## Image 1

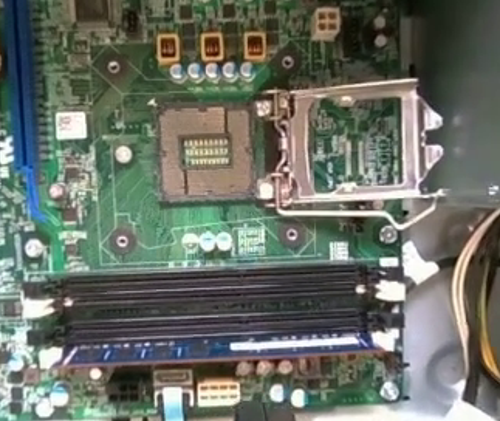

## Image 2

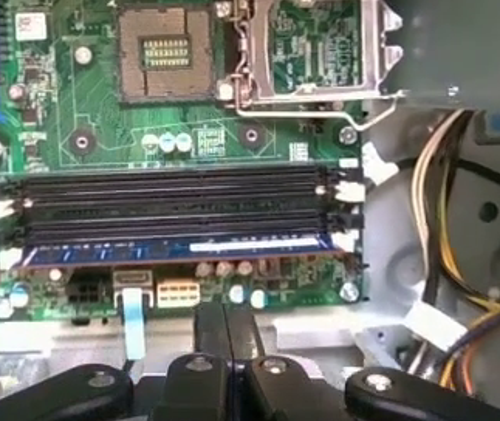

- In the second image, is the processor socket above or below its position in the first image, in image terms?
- Above.
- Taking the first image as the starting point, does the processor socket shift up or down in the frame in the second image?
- Up.
